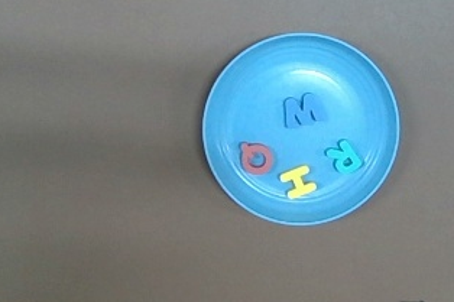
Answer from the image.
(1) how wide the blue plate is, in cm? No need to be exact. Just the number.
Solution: 20
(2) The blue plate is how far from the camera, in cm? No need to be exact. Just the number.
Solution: 58
